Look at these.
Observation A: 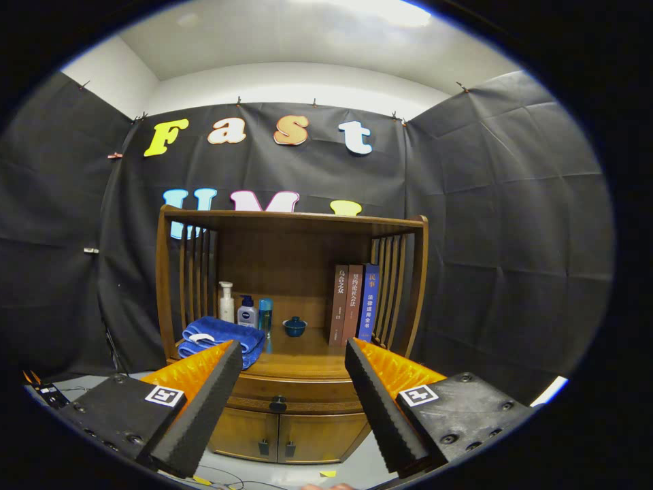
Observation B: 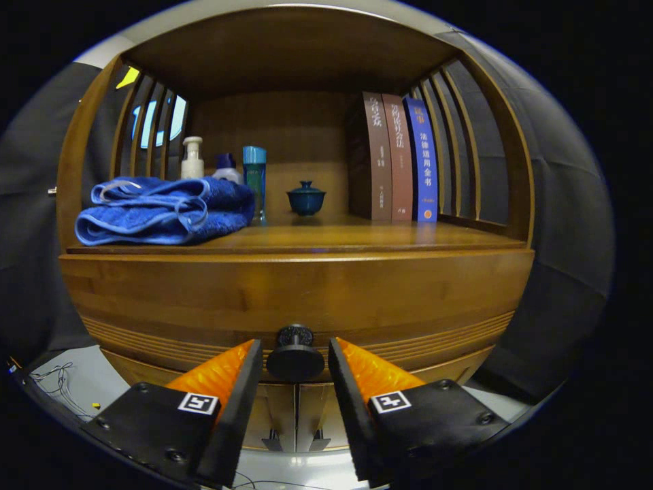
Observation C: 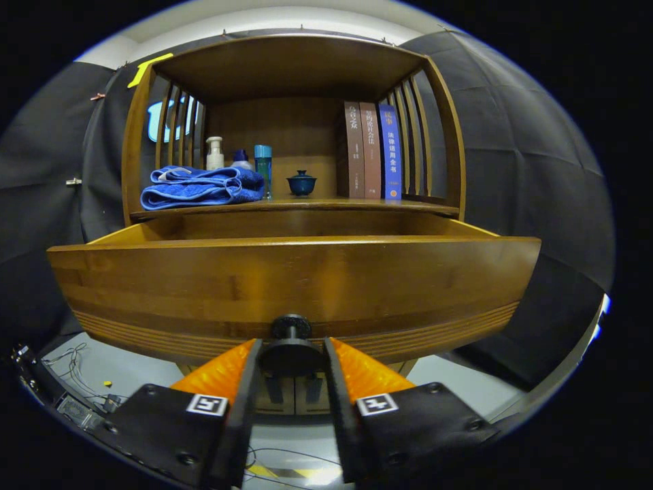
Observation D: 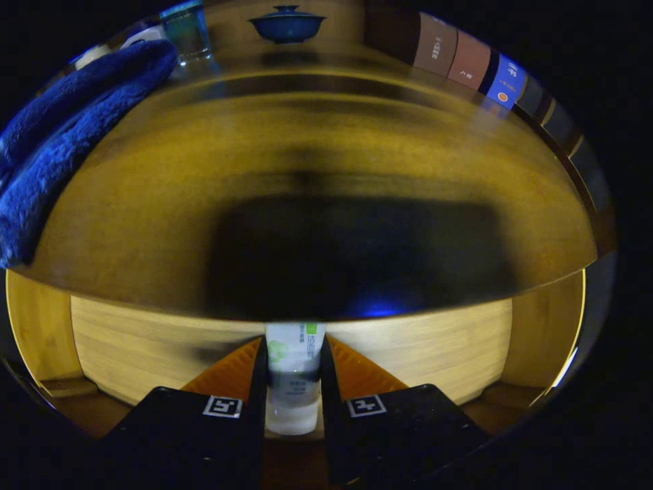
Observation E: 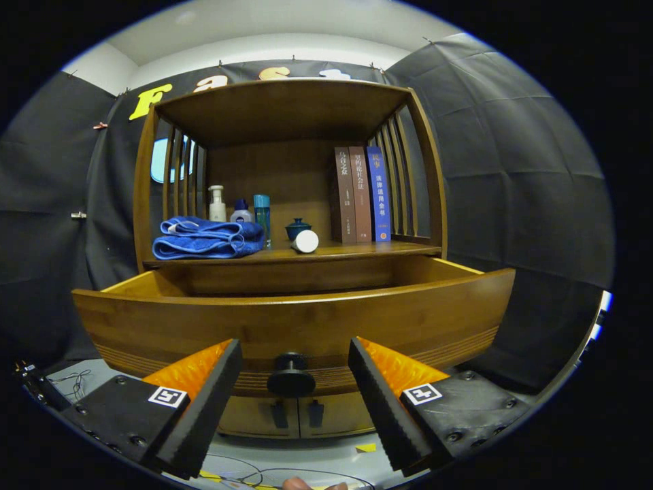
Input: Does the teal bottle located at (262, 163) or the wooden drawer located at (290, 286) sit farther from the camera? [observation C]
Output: the teal bottle
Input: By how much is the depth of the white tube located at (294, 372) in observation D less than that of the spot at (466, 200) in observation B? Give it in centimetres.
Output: 19.8cm
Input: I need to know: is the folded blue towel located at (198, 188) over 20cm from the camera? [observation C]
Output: yep
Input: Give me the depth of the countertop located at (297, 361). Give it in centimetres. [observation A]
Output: roughly 47.5cm
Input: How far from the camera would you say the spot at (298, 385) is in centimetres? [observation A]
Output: roughly 37.4cm
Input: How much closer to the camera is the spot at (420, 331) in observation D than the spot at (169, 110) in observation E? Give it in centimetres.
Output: 17.4cm
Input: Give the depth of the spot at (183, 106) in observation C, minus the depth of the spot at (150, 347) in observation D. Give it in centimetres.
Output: 24.8cm
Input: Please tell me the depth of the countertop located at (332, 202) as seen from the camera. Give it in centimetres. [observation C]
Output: roughly 30.6cm
